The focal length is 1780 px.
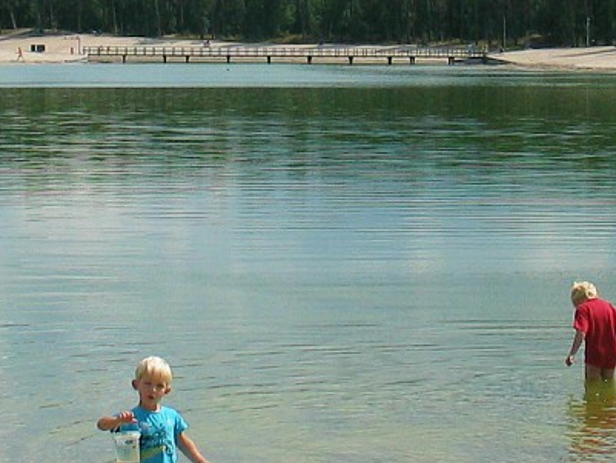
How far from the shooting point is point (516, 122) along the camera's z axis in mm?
47559

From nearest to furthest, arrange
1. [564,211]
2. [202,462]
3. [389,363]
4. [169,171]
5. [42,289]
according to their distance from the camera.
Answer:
[202,462]
[389,363]
[42,289]
[564,211]
[169,171]

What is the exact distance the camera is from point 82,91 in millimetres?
73896

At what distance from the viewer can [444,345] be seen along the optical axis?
43.8 feet

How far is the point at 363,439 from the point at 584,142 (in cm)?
2859

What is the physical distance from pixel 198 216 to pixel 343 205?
7.53 feet

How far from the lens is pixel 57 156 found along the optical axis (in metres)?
33.7

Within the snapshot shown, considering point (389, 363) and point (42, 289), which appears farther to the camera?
point (42, 289)

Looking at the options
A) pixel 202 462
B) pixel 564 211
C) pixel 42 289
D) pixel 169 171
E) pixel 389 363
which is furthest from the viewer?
pixel 169 171

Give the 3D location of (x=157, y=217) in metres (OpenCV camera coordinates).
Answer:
(-1.91, -0.18, 22.52)

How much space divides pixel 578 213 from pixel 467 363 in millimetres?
10841

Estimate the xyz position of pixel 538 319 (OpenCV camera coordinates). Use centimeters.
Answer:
(189, 72, 1462)

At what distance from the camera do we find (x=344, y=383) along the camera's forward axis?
471 inches

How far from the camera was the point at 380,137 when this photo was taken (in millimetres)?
40020

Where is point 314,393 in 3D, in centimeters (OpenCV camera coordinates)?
(4, 106, 1169)

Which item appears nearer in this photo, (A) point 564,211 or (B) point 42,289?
(B) point 42,289

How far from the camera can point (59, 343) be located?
1343 centimetres

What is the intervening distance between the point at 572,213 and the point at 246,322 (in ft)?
31.7

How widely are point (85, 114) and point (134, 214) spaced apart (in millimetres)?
29292

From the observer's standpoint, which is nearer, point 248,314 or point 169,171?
point 248,314

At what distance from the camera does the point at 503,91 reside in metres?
73.4

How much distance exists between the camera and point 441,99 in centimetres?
6523

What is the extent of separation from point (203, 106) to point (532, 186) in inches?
1247
